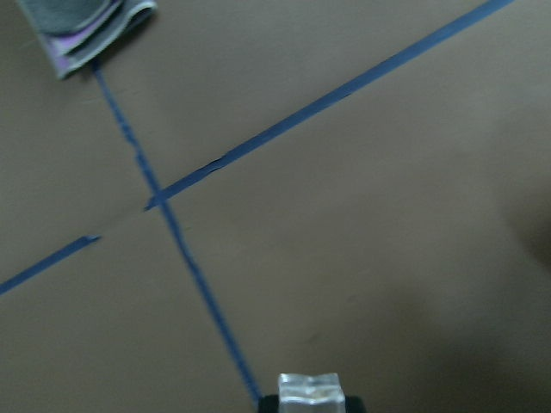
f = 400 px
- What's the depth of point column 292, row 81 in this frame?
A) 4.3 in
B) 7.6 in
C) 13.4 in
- C)
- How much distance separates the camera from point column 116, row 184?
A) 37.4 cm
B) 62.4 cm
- A)
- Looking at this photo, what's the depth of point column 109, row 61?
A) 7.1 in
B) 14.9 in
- B)
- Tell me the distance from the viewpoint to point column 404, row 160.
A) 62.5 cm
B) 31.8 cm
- B)
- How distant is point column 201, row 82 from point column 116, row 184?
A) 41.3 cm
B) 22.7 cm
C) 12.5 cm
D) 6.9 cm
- C)
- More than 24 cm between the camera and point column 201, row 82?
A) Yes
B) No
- A)
